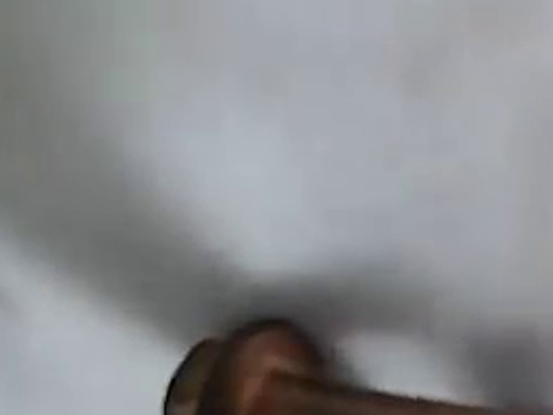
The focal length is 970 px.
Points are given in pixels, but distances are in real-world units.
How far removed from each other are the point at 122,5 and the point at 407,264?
0.118 ft

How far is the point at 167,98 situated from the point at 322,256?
0.02 m

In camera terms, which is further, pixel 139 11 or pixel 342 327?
pixel 342 327

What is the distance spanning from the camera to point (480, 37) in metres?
0.08

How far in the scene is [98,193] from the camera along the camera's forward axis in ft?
0.34

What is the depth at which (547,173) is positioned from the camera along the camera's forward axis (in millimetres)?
85

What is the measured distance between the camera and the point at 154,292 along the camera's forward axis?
0.11 m

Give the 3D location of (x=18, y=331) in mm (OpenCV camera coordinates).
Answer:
(-32, 16, 128)

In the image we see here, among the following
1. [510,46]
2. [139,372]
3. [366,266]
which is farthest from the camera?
[139,372]

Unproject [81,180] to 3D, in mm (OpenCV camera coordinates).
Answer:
(-19, -3, 104)

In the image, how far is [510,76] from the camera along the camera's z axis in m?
0.08

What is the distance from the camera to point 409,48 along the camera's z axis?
81 mm

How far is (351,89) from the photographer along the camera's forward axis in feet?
0.28

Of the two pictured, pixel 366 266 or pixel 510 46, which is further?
pixel 366 266

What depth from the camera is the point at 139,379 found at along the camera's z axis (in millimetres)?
128

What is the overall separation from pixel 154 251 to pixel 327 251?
2.0 cm

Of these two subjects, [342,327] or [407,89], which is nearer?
[407,89]

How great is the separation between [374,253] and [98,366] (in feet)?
0.15

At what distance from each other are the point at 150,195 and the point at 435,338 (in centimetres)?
3.4

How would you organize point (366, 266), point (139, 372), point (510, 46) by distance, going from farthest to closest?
point (139, 372), point (366, 266), point (510, 46)

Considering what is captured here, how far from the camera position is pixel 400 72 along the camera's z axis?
0.272 feet

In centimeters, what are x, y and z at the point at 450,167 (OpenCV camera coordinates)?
(1.6, -0.4, 8.8)
